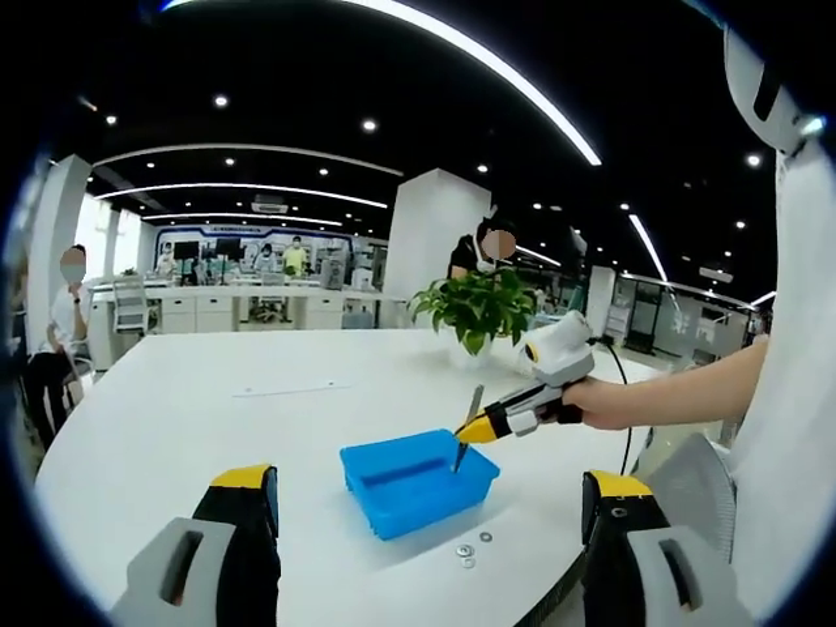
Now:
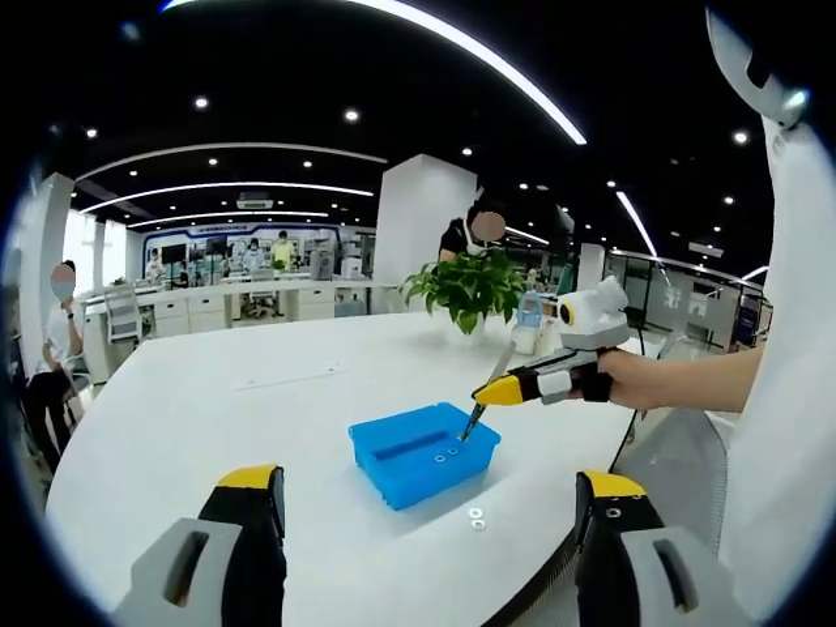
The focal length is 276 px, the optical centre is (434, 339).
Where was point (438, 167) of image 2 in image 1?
[453, 183]
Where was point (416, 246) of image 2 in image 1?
[427, 260]
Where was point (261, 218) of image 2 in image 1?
[275, 223]
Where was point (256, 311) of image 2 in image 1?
[264, 315]
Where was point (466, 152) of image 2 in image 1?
[482, 169]
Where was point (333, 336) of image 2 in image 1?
[337, 348]
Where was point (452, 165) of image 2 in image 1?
[467, 181]
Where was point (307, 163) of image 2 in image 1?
[323, 171]
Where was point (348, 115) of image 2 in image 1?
[365, 125]
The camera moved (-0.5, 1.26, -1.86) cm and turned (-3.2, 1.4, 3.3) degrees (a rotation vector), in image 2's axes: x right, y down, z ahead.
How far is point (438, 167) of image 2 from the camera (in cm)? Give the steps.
In image 1: (453, 183)
Lens distortion: too large to triangulate
Estimated depth ≈ 301.0 cm
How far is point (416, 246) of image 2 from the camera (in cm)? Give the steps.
In image 1: (427, 260)
Lens distortion: small
Without the rotation = (427, 260) rotated by (3.2, -1.4, -3.3) degrees = (415, 244)
Parallax in y = 244 - 246 = -2 px, too small to triangulate
Estimated depth ≈ 311.2 cm
